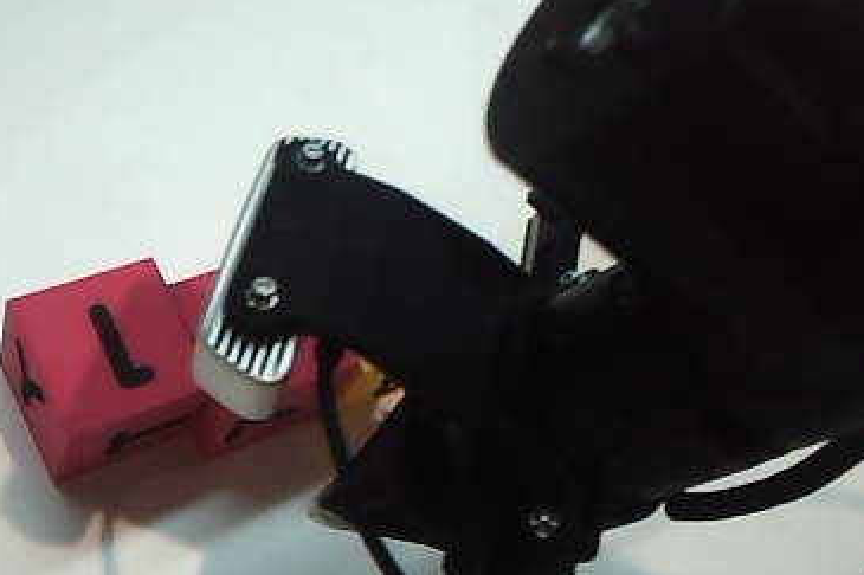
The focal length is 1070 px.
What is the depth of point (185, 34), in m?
0.47
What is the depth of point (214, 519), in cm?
38.2
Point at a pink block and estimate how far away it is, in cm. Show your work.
Location: (95, 346)
Endpoints: (16, 398), (185, 329)
Size in pixels = √((185 - 16)² + (398 - 329)²) = 183 px
Physical size ≈ 5.9 cm
Depth = focal length × physical size / size in pixels = 1070 × 5.9 / 183 = 34.5 cm
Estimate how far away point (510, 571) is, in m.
0.26
